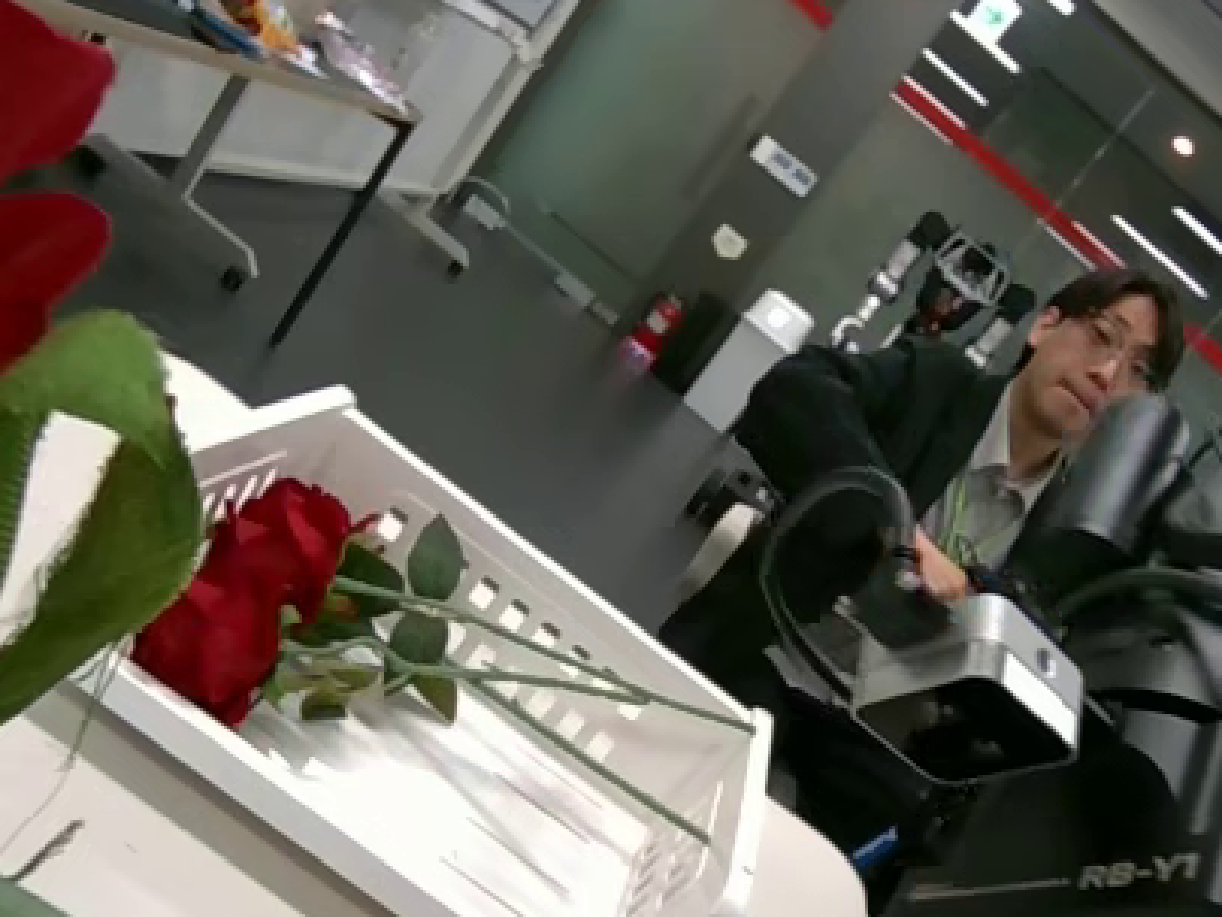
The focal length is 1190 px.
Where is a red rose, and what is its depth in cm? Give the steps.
Location: (222, 655)
Edges: (180, 695), (249, 588)
Span in pixels = sqrt((249 - 180)^2 + (695 - 588)^2) = 127 px
Real span ≈ 6.2 cm
Distance = focal length * real span / span in pixels = 1190 * 6.2 / 127 = 58.1 cm
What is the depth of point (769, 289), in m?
5.622
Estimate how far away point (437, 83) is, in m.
4.621
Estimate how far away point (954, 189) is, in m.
5.336
